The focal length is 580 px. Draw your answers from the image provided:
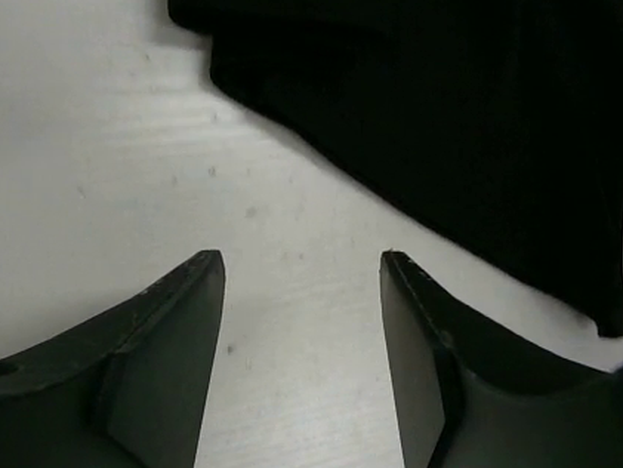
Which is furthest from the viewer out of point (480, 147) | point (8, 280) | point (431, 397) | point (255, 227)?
point (480, 147)

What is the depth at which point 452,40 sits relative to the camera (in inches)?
9.26

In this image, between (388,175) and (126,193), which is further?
(388,175)

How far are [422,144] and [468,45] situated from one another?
4.9cm

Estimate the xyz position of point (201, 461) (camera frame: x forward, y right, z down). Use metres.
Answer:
(0.204, -0.038, 0.079)

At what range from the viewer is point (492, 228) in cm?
24.3

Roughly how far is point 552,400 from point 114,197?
17.2 centimetres

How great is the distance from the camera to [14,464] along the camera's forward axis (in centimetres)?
5.6

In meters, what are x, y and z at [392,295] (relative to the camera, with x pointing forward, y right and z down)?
(0.129, 0.018, 0.014)

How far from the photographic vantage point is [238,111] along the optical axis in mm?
207

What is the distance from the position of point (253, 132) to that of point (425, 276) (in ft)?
0.356

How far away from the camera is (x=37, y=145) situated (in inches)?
7.22

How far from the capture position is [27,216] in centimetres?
18.3

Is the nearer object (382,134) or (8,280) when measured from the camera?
(8,280)

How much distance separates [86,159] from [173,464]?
115 millimetres

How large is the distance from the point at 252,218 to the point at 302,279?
3.0 centimetres

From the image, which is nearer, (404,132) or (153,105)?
(153,105)

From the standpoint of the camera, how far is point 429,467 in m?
0.091

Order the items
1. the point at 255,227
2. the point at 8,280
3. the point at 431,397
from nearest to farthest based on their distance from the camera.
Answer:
the point at 431,397 → the point at 8,280 → the point at 255,227

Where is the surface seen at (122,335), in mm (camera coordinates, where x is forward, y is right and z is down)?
(91, -30, 16)

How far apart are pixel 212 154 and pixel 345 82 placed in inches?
2.26

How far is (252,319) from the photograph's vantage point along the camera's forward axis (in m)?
0.210

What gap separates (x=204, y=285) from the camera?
0.134 metres
